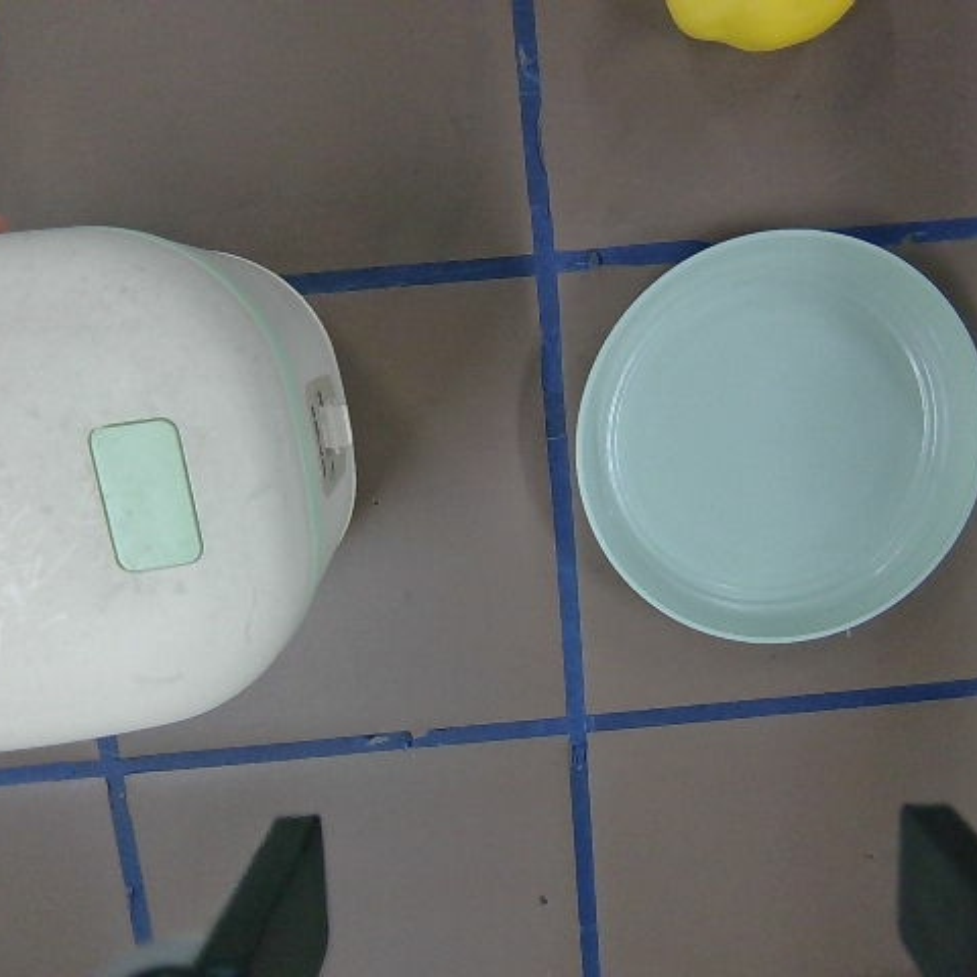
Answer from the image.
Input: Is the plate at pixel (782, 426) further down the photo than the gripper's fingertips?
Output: No.
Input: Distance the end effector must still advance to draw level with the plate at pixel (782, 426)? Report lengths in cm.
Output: Approximately 31.1 centimetres.
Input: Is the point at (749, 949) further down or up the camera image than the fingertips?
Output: Down.
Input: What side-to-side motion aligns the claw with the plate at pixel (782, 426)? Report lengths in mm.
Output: 109 millimetres right.
